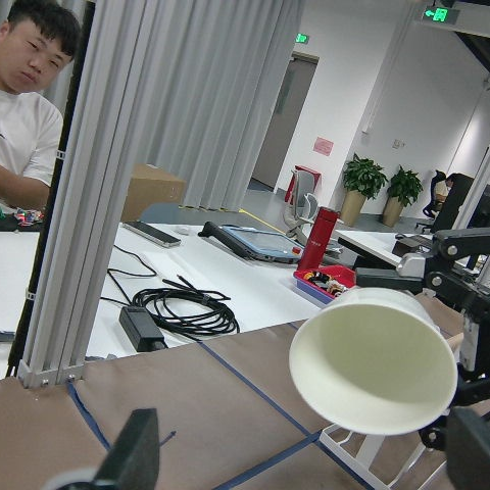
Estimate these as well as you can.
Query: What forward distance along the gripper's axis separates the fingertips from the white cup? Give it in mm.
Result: 158 millimeters along the approach axis.
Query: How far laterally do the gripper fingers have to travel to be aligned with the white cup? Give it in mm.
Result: About 55 millimeters right, I think.
